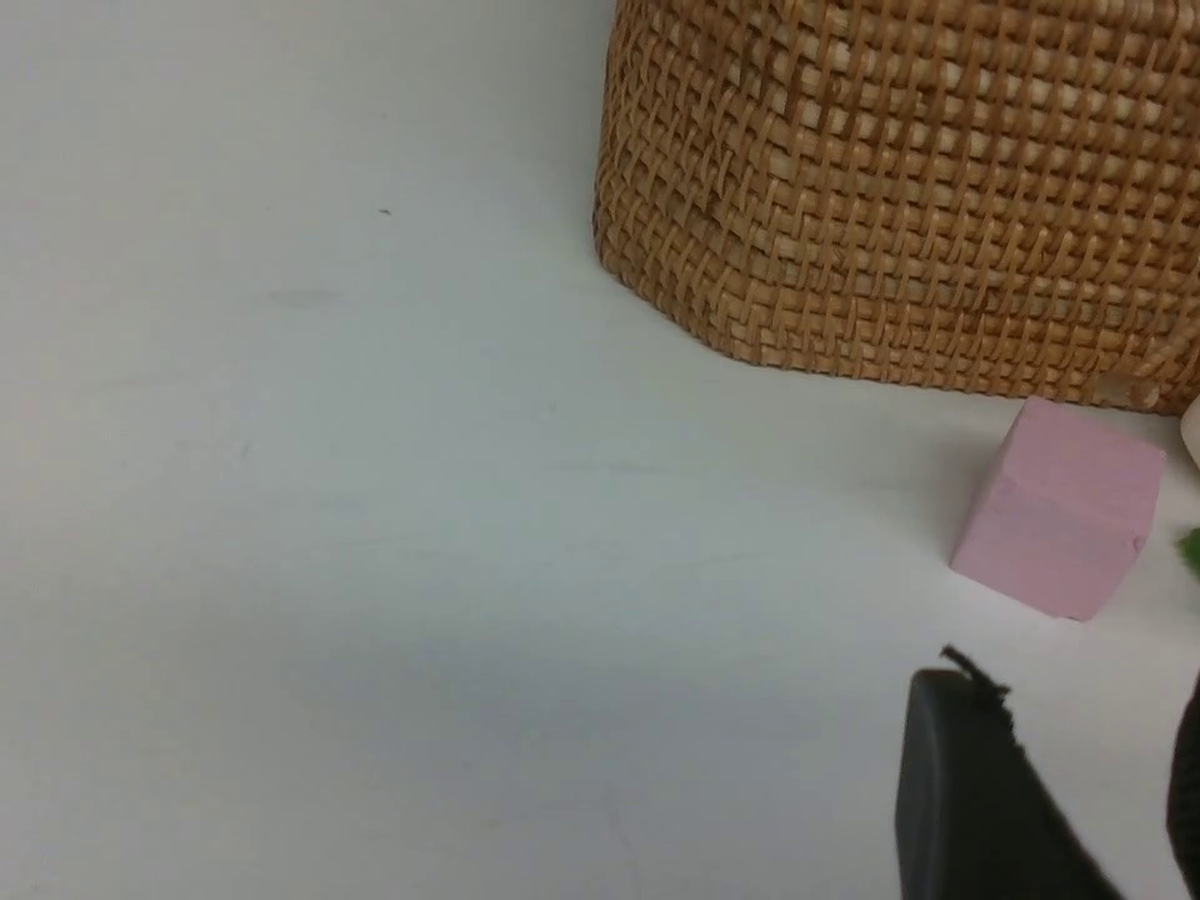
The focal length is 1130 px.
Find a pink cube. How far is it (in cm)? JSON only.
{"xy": [1058, 508], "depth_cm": 24.6}
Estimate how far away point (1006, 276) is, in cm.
29.6
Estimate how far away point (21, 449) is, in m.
0.248
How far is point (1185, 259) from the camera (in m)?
0.291
